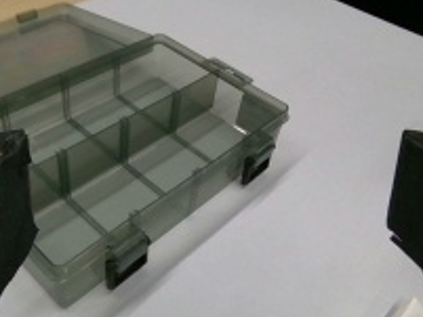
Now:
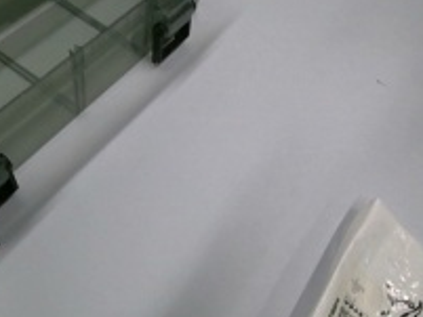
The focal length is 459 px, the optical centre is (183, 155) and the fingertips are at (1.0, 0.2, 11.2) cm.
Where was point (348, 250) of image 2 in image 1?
out of view
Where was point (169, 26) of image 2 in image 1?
[256, 159]
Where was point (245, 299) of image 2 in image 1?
out of view
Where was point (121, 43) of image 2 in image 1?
[223, 168]
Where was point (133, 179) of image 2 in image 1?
[226, 266]
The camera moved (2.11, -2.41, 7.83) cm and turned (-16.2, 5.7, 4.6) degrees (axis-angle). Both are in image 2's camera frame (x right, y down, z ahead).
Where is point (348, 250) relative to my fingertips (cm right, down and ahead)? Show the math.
Match in image 1: out of view, so can't triangulate
Depth: about 18.3 cm
Right of the camera = (x - centre x) * depth / focal length = (348 - 183) * 18.3 / 459 = 6.6 cm
Down from the camera = (y - centre y) * depth / focal length = (250 - 155) * 18.3 / 459 = 3.8 cm
From the fingertips = (right, down, depth) - fingertips = (6.6, 3.8, 18.3) - (1.0, 0.2, 11.2) = (5.6, 3.6, 7.1) cm
Is that point where the fingertips would close? no
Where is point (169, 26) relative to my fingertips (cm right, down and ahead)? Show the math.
Match in image 1: (256, 159)
Lens distortion: small
Without the rotation = (256, 159) rotated by (16.2, -5.7, -4.6) degrees = (206, 22)
Shift in x = 206 - 169 = 37 px
Pixels from centre = 206 - 183 = 23 px
Depth = (focal length * move right - pixels from centre * move ahead) / shift = (459 * 2.11 - 23 * 7.83) / 37 = (968.49 - 180.09) / 37 = 788.4 / 37 = 21.3 cm
Right of the camera = (x - centre x) * depth / focal length = (169 - 183) * 21.3 / 459 = -0.6 cm
Down from the camera = (y - centre y) * depth / focal length = (26 - 155) * 21.3 / 459 = -6.0 cm
From the fingertips = (right, down, depth) - fingertips = (-0.6, -6.0, 21.3) - (1.0, 0.2, 11.2) = (-1.6, -6.2, 10.1) cm
Is that point where the fingertips would close? no
